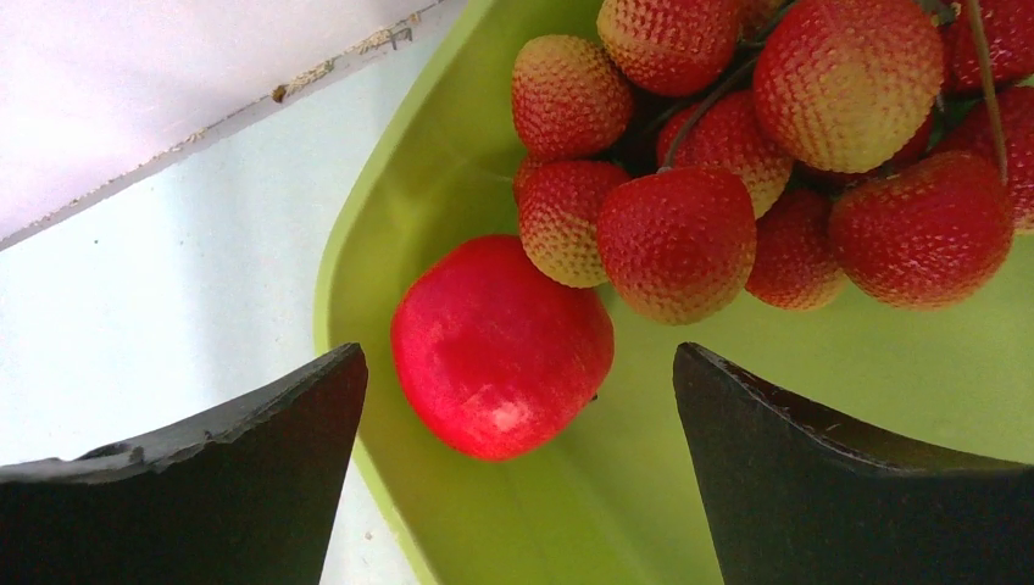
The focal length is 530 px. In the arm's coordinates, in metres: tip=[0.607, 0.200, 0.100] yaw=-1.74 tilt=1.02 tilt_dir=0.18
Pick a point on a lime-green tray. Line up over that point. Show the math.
Lime-green tray: at (583, 512)
Spot straight below the gripper: (540, 352)
Error right in the image ≈ -0.009 m (measured in the arm's xy plane; from this camera angle, the point appears right of the landing spot)
Error up in the image ≈ -0.067 m
Image right, in the arm's axes = (cos(yaw), sin(yaw)) = (cos(-1.74), sin(-1.74)) = (-0.168, -0.986)
Image up, in the arm's axes = (-sin(yaw), cos(yaw)) = (0.986, -0.168)
Move = error right × image right + error up × image up = -0.009 × (-0.168, -0.986) + (-0.067) × (0.986, -0.168) = (-0.065, 0.020) m
Target = tip + move = (0.607, 0.200) + (-0.065, 0.020) = (0.542, 0.220) m
Distance to move = √((-0.065)² + 0.020²) = 0.068 m
Lined up before the move (within 0.02 m)? 0.068 ≥ 0.02, so no
